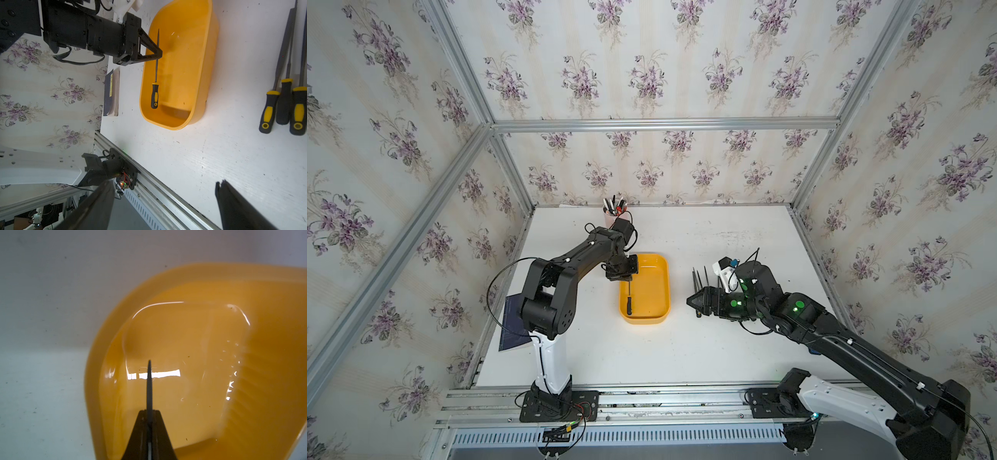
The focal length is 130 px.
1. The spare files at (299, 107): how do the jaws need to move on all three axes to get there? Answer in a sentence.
The displacement from the fingertips to the spare files at (299, 107) in the end-effector frame is 182 mm right, 19 mm up and 97 mm forward.
